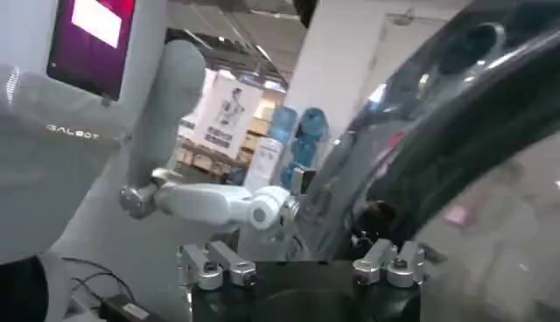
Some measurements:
<question>Depth reading at pixel (318, 159)? I need it in metres. Format: JSON</question>
<answer>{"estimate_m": 3.16}</answer>
